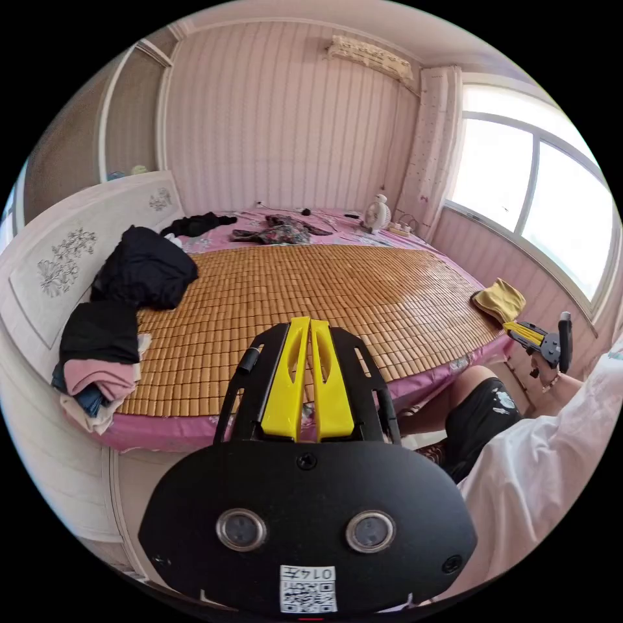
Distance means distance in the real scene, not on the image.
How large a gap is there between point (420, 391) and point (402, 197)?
8.642ft

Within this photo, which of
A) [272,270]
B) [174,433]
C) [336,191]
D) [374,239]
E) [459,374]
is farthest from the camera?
[336,191]

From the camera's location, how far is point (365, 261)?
979mm

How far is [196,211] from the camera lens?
164.3 cm

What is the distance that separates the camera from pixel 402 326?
24.01 inches

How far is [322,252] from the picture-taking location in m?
1.001

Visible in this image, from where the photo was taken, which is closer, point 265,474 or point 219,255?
point 265,474

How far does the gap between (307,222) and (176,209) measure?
56.18 inches

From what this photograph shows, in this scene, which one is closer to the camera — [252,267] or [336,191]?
[252,267]

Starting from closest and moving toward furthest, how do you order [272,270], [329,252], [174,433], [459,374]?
[174,433] < [459,374] < [272,270] < [329,252]

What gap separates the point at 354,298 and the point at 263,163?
75.36 inches

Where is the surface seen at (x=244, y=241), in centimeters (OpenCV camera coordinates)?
(-43.8, -48.0, 104.4)

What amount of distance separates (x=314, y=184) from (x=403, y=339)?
2085mm

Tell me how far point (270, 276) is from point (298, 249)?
1.106 ft

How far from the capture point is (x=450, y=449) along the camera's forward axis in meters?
0.293

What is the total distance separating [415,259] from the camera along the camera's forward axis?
44.00 inches

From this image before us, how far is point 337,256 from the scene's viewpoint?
0.985 meters

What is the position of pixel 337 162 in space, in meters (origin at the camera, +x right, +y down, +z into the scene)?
(0.271, -1.817, 1.665)

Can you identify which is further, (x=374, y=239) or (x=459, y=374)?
(x=374, y=239)

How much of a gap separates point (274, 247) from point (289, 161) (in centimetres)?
142.3

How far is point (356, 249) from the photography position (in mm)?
1097

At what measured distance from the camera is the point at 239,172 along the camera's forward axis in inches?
59.22

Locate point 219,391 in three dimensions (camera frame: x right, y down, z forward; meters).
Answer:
(-0.228, 0.177, 0.387)
